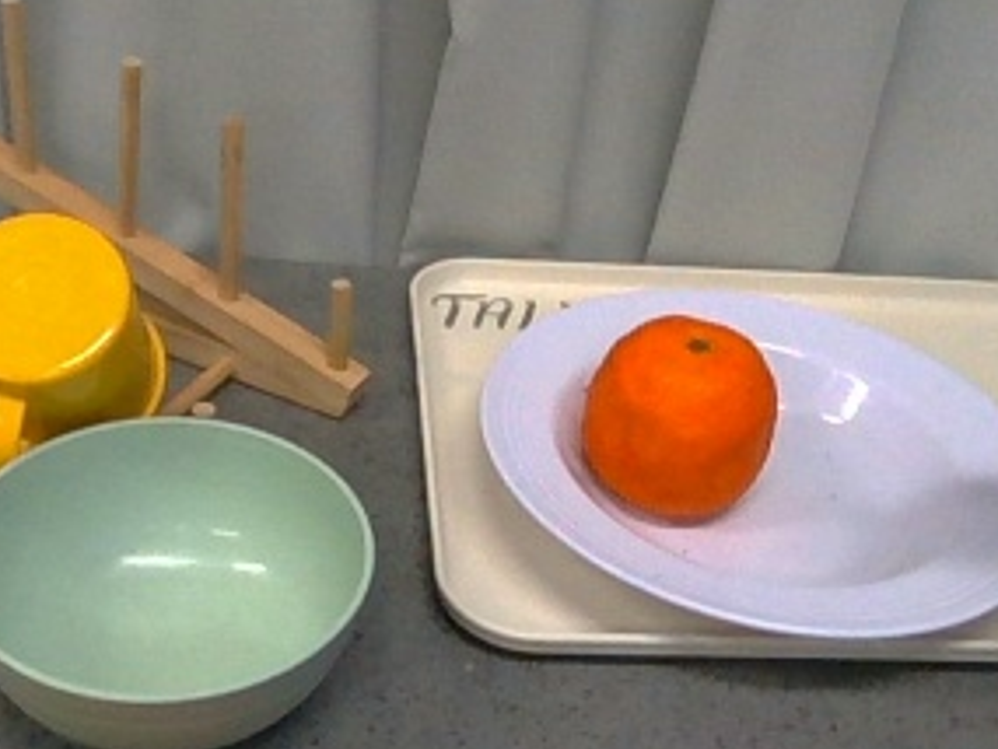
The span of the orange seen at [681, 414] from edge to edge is 68 millimetres.
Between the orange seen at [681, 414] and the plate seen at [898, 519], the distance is 125 millimetres.
